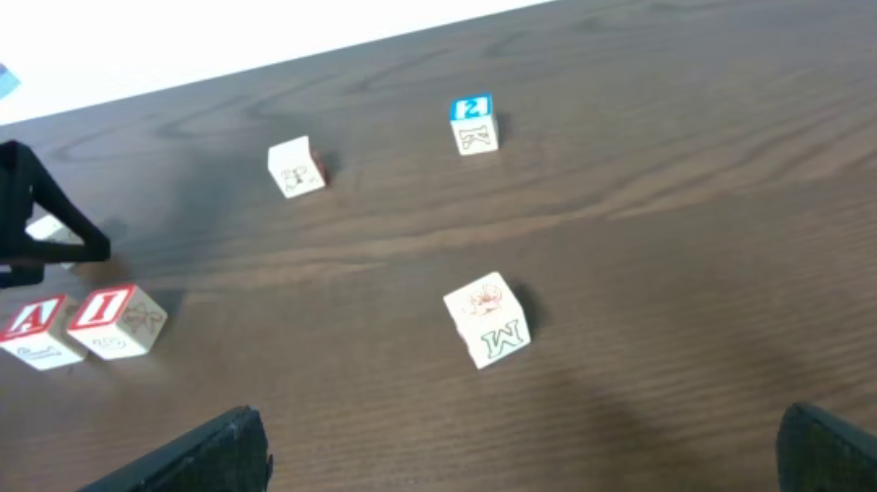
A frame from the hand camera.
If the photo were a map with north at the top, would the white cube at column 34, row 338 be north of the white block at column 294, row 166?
no

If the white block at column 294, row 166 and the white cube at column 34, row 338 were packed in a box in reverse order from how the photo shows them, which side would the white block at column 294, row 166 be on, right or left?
left

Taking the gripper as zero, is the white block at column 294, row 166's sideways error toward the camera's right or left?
left

